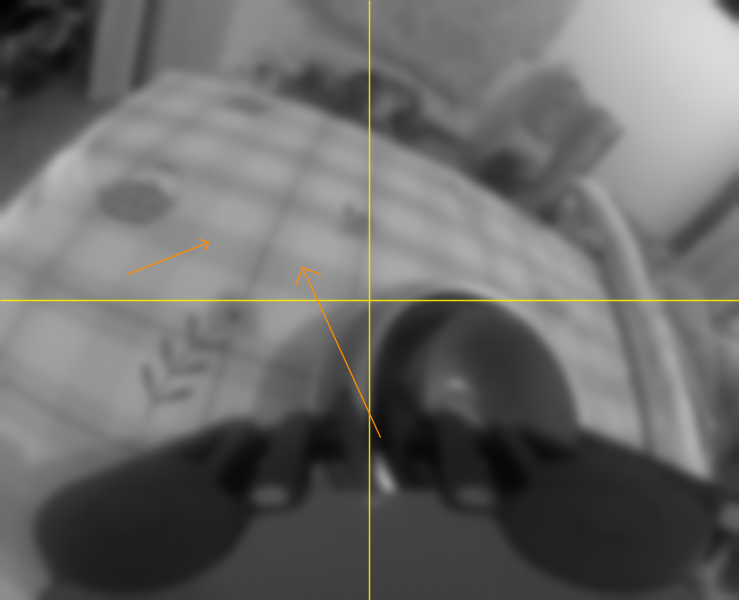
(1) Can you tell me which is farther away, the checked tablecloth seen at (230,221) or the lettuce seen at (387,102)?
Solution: the lettuce
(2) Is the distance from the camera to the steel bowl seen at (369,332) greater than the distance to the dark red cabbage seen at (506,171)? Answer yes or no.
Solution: no
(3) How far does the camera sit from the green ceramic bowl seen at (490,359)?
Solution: 0.210 m
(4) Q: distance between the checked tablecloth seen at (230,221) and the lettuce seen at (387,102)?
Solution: 0.432 m
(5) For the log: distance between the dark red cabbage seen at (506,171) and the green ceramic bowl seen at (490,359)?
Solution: 0.508 m
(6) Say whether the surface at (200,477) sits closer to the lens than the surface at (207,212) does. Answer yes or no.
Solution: yes
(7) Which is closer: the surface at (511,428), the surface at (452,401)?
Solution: the surface at (511,428)
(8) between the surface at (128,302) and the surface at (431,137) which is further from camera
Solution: the surface at (431,137)
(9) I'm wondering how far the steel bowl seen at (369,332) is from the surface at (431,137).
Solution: 0.646 m
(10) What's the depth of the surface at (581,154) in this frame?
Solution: 1.575 m
